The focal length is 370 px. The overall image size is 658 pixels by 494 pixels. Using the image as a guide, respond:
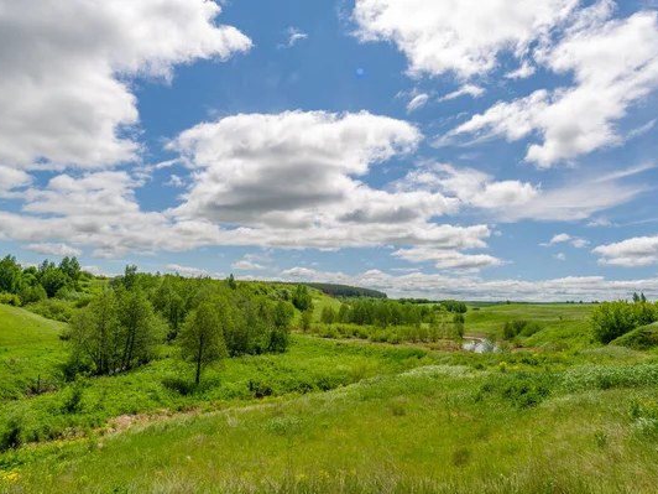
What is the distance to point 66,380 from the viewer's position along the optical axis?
1626 inches

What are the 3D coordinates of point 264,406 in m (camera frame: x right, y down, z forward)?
(-4.82, 11.88, 27.88)

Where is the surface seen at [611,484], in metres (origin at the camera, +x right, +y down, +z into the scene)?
(3.96, 3.33, 5.20)

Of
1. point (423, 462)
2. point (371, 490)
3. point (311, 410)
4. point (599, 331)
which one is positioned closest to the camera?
point (371, 490)

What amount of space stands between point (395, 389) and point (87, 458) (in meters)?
18.8

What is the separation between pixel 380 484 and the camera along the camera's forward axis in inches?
199

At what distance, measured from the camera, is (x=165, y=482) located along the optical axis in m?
7.13

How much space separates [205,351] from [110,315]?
562 inches

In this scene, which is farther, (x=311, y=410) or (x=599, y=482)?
(x=311, y=410)

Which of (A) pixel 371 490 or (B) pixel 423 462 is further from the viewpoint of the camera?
(B) pixel 423 462

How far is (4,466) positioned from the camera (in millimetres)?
18355

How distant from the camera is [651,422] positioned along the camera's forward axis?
9565mm

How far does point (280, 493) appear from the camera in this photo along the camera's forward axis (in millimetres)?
5154

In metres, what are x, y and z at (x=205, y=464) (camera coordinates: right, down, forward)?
(-4.69, 8.31, 14.33)

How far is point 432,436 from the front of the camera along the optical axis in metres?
15.5

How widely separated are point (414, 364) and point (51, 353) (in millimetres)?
48293

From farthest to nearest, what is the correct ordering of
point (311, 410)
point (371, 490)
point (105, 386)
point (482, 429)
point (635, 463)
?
point (105, 386), point (311, 410), point (482, 429), point (635, 463), point (371, 490)

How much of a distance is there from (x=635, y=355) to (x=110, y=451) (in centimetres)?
4045

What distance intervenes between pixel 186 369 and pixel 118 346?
33.9 ft

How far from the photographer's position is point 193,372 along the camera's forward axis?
45298mm

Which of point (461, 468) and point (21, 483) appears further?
point (461, 468)

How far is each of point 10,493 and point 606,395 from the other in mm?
19560

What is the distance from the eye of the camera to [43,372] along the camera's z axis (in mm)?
40330
